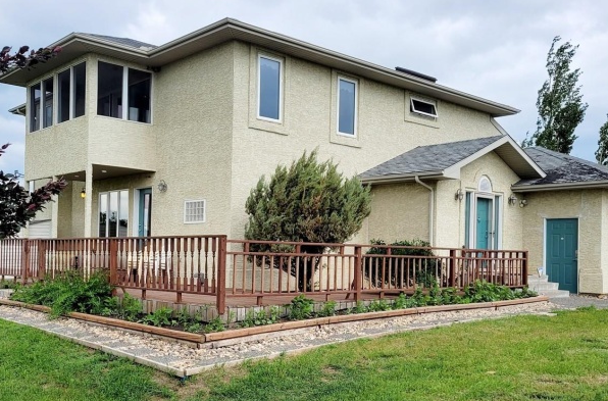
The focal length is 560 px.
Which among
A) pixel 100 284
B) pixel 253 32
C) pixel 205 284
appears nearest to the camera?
pixel 205 284

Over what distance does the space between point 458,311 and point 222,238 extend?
555cm

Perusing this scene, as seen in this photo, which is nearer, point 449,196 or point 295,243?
point 295,243

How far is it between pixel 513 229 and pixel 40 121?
13139mm

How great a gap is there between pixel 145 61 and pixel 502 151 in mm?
9310

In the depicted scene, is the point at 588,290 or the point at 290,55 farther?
the point at 588,290

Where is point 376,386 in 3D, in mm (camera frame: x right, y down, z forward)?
(706, 1798, 5388)

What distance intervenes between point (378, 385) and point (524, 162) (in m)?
11.6

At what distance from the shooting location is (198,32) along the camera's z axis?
11.6m

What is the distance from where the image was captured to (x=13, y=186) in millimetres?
3012

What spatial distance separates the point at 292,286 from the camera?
1172cm

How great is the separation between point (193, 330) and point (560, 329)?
5.64 meters

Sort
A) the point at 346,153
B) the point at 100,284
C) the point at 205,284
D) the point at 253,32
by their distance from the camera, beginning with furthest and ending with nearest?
the point at 346,153
the point at 253,32
the point at 100,284
the point at 205,284

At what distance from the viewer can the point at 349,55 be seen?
1333cm

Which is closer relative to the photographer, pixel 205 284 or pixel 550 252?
pixel 205 284

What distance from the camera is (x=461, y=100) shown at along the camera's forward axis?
17.0m

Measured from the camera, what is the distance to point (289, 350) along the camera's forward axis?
272 inches

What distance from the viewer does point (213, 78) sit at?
481 inches

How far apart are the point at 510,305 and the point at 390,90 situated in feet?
21.1

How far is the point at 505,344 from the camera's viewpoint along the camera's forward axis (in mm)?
7419

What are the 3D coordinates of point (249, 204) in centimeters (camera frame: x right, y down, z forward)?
(-109, 8, 1116)

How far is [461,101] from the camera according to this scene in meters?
17.1

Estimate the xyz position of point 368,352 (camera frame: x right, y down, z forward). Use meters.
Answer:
(0.80, 1.88, 6.89)
